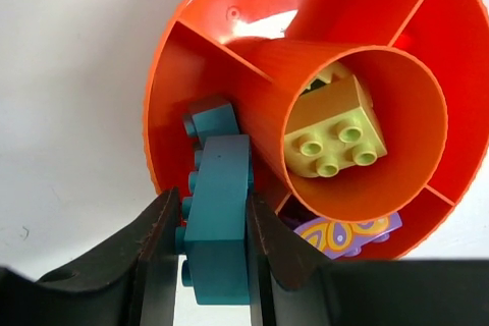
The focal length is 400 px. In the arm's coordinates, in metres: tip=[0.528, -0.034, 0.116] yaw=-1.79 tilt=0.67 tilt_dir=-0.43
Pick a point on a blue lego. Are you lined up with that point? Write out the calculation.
Blue lego: at (214, 235)
Going straight down, the gripper lands at: (212, 199)
Gap right in the picture ≈ -0.004 m
Gap up in the picture ≈ -0.001 m
Picture right, in the arm's axes = (cos(yaw), sin(yaw)) = (cos(-1.79), sin(-1.79)) = (-0.217, -0.976)
Picture up, in the arm's axes = (-sin(yaw), cos(yaw)) = (0.976, -0.217)
Move = gap right × picture right + gap up × picture up = -0.004 × (-0.217, -0.976) + (-0.001) × (0.976, -0.217) = (0.000, 0.004) m
Target = tip + move = (0.528, -0.034) + (0.000, 0.004) = (0.528, -0.030) m
Length of the move = √(0.000² + 0.004²) = 0.004 m
Lined up (within 0.02 m)? 0.004 < 0.02, so yes
